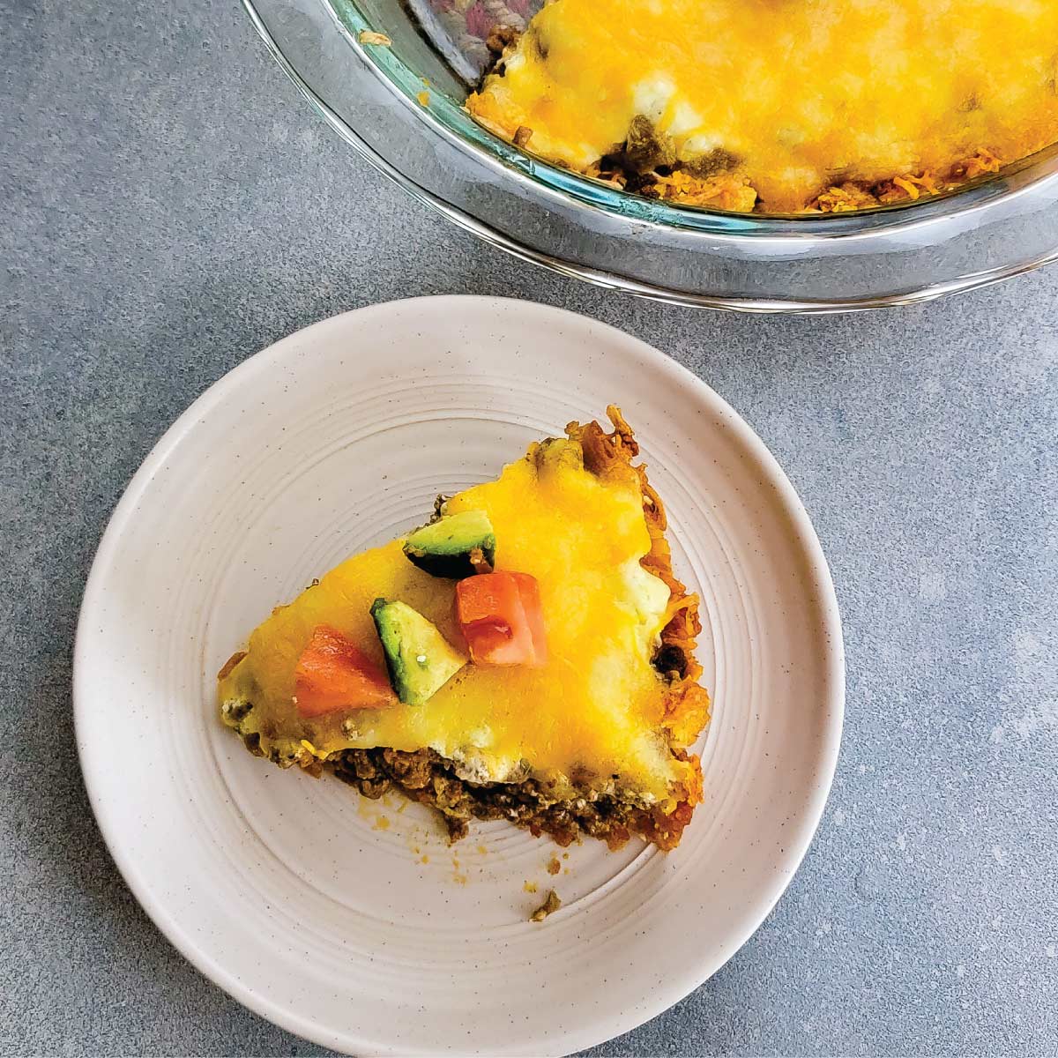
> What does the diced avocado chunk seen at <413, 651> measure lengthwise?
24 millimetres, roughly.
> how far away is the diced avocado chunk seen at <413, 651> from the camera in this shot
It's 338 millimetres away.
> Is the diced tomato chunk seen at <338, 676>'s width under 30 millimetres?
yes
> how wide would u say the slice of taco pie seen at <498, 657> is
112 millimetres or so.
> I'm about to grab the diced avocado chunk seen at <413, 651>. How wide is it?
It's about 14 millimetres across.
